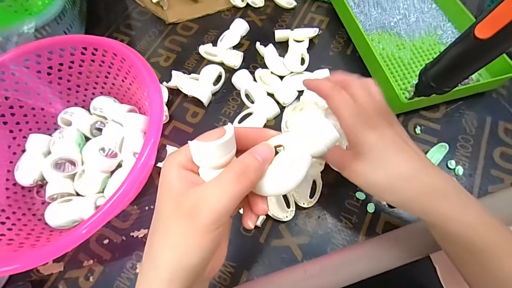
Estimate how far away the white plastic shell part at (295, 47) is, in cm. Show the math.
Endpoints: (274, 31), (319, 31)
Actual size ~ 6.9 cm
Apparent size = 319 - 274 = 45 px
Focal length ~ 250 px
Depth = focal length * actual size / apparent size = 250 * 6.9 / 45 = 38.3 cm
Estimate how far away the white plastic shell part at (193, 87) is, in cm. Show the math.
Endpoints: (172, 70), (216, 92)
Actual size ~ 7.2 cm
Apparent size = sqrt((216 - 172)**2 + (92 - 70)**2) = 49 px
Depth = focal length * actual size / apparent size = 250 * 7.2 / 49 = 36.7 cm
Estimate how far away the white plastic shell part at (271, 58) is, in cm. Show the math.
Endpoints: (258, 41), (278, 75)
Actual size ~ 5.9 cm
Apparent size = sqrt((278 - 258)**2 + (75 - 41)**2) = 39 px
Depth = focal length * actual size / apparent size = 250 * 5.9 / 39 = 37.8 cm
